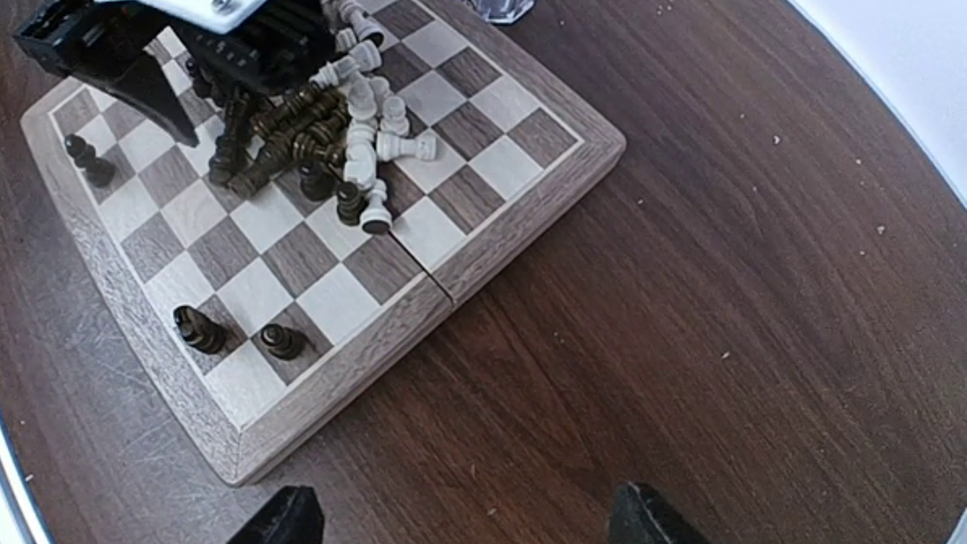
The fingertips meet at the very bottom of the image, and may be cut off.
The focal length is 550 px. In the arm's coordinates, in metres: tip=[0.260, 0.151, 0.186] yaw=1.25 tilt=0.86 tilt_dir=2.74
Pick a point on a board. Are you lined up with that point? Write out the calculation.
Board: at (166, 240)
Going straight down, the gripper lands at: (431, 487)
Error right in the image ≈ -0.144 m
Error up in the image ≈ 0.117 m
Image right, in the arm's axes = (cos(yaw), sin(yaw)) = (cos(1.25), sin(1.25)) = (0.315, 0.949)
Image up, in the arm's axes = (-sin(yaw), cos(yaw)) = (-0.949, 0.315)
Move = error right * image right + error up * image up = -0.144 * (0.315, 0.949) + 0.117 * (-0.949, 0.315) = (-0.156, -0.100) m
Target = tip + move = (0.260, 0.151) + (-0.156, -0.100) = (0.104, 0.051) m
Length of the move = sqrt((-0.156)^2 + (-0.100)^2) = 0.185 m
Lined up (within 0.02 m)? 0.185 >= 0.02, so no
